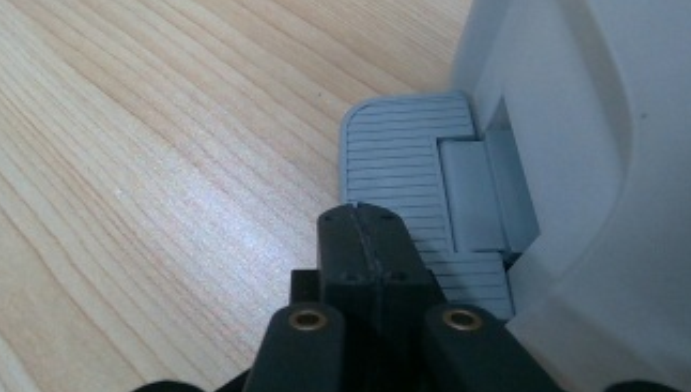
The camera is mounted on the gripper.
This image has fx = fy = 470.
[INFO] more distant of the surface at x=264, y=151 / the surface at x=309, y=318: the surface at x=264, y=151
[INFO] which farther the surface at x=264, y=50 or the lined bin seen at x=634, y=155: the surface at x=264, y=50
[INFO] farther target (the surface at x=298, y=198, the surface at x=140, y=76): the surface at x=140, y=76
[INFO] the surface at x=379, y=285 distance from lens: 7.5 centimetres
[INFO] 3D dist the surface at x=379, y=285 to the surface at x=195, y=131: 9.6 centimetres
